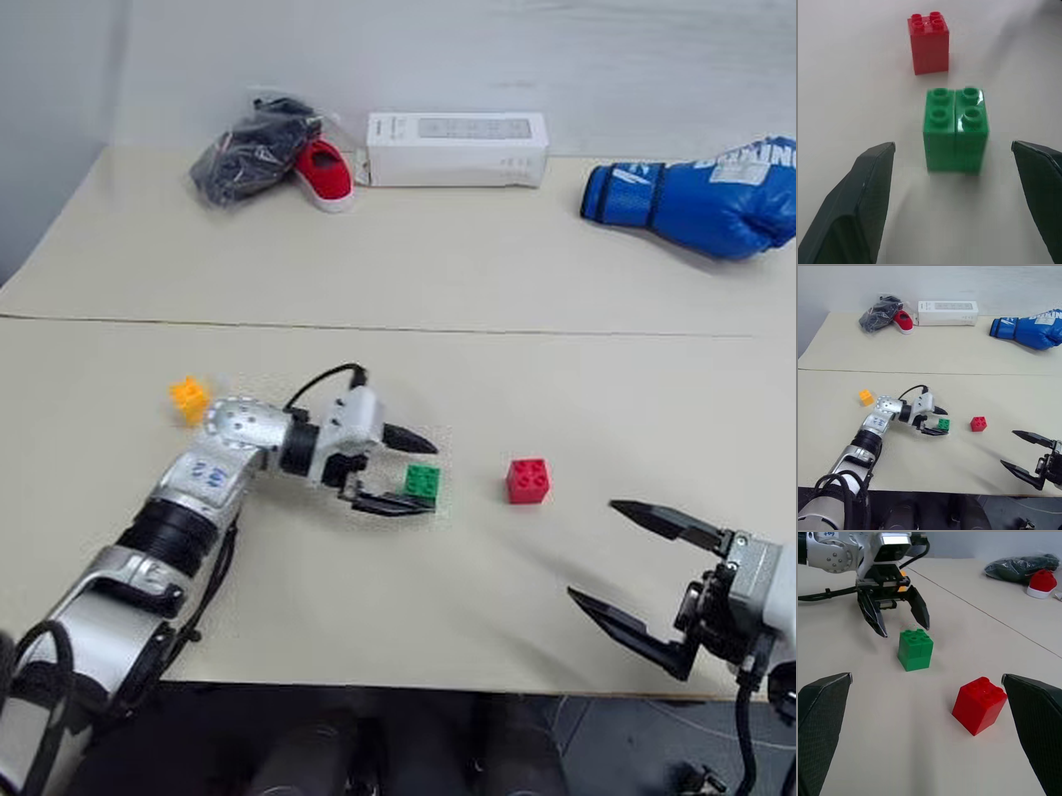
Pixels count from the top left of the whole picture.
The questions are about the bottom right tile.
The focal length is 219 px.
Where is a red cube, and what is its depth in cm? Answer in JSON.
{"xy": [978, 704], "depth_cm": 17.9}
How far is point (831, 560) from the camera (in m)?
0.305
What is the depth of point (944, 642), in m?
0.315
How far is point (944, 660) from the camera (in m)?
0.280
